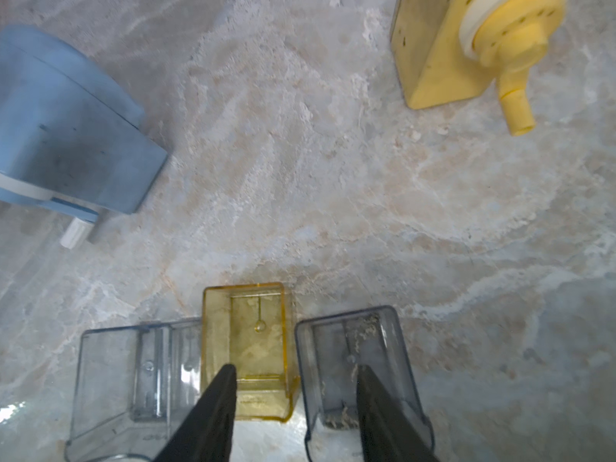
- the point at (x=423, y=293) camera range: 15.2 centimetres.
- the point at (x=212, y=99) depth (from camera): 19.2 centimetres.
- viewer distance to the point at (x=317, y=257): 16.2 centimetres.
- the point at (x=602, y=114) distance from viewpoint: 15.9 centimetres.
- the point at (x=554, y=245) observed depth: 14.9 centimetres.
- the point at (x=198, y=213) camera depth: 17.6 centimetres.
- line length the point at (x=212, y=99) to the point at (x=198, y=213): 8.2 centimetres.
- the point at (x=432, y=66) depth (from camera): 13.5 centimetres.
